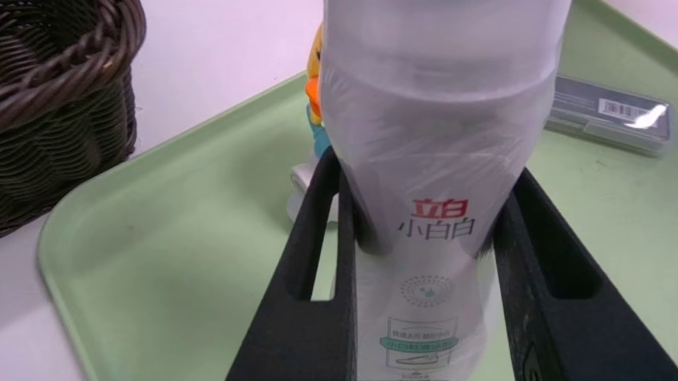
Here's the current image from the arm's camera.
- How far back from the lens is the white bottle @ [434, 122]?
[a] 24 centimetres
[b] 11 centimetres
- b
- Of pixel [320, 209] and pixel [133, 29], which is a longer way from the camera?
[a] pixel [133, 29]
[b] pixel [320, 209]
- a
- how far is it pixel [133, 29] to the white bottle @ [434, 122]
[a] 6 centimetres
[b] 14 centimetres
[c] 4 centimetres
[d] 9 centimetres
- b
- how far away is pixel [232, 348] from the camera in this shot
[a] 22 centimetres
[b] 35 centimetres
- a
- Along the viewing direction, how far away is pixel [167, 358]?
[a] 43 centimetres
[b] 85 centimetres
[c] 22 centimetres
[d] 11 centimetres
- c
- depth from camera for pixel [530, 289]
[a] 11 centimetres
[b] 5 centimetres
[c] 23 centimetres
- a
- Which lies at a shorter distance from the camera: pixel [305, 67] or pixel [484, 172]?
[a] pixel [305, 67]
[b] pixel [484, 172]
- b
